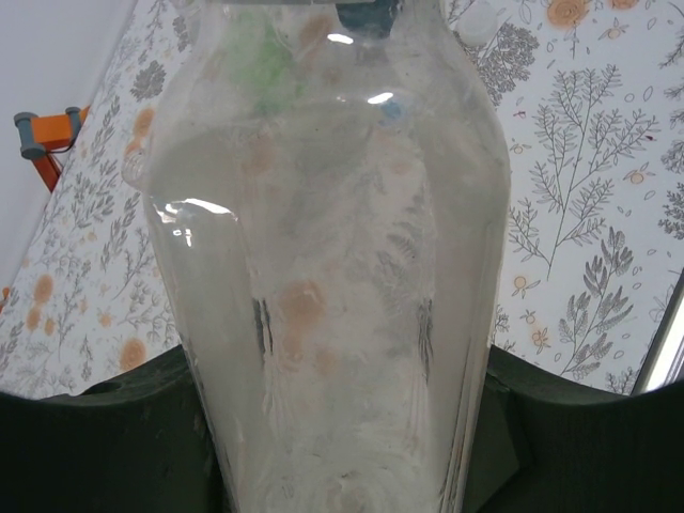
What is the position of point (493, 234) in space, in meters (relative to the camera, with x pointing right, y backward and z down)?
(0.121, -0.325, -0.018)

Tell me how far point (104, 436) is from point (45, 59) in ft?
2.302

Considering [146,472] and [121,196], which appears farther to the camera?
[121,196]

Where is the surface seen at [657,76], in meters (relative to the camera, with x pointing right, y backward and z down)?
(0.231, -0.299, -0.131)

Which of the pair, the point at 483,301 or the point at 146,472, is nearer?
the point at 146,472

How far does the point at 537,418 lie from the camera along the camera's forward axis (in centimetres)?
6.2

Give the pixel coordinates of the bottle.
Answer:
(331, 267)

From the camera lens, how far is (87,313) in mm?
513

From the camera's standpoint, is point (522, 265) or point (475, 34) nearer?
point (522, 265)

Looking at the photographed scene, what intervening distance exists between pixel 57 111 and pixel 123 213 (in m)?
0.226

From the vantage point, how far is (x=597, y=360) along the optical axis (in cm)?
28.2

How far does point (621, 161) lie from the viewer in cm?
29.9

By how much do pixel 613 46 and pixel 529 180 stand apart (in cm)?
11.8

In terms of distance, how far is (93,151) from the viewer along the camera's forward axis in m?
0.572

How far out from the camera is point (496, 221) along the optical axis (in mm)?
326

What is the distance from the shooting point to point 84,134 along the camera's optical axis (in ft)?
1.936

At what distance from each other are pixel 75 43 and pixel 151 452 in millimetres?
714

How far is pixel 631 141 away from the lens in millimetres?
298
